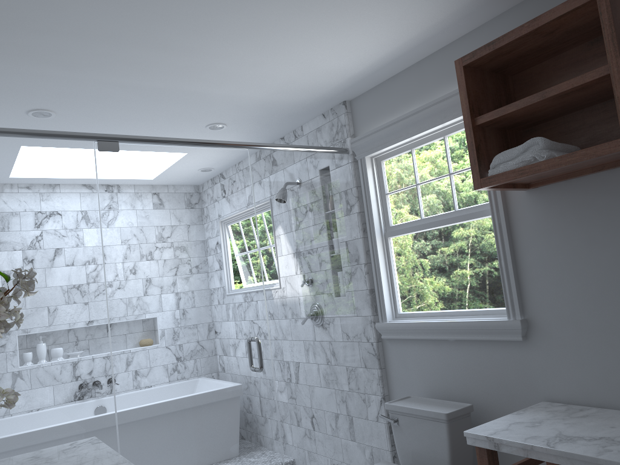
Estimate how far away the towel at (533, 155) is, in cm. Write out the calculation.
Opposite edges: (487, 175), (579, 148)
Actual size: about 38.8 cm
Size in pixels = sqrt((579 - 487)^2 + (175 - 148)^2) = 96 px
Focal length: about 540 px
Distance from the camera = focal length * actual size / size in pixels = 540 * 38.8 / 96 = 218.2 cm
